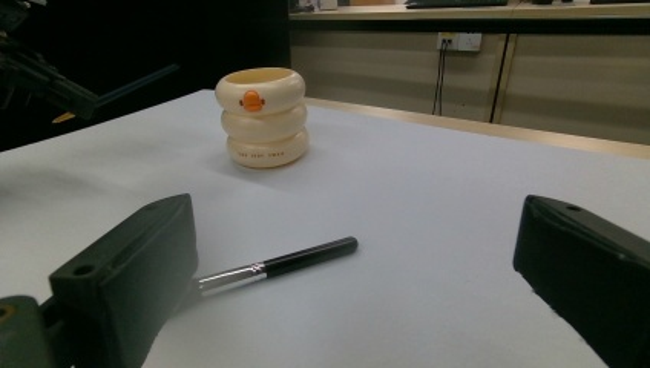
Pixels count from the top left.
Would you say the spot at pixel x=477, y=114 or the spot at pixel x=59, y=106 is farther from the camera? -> The spot at pixel x=477, y=114
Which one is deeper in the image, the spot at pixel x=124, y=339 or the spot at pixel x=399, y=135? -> The spot at pixel x=399, y=135
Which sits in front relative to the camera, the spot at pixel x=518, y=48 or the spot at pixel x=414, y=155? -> The spot at pixel x=414, y=155
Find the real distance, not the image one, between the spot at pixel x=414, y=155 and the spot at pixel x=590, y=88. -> 126.7 cm
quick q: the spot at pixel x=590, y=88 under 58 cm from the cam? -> No
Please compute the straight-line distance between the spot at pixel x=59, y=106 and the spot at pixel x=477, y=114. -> 150.3 cm
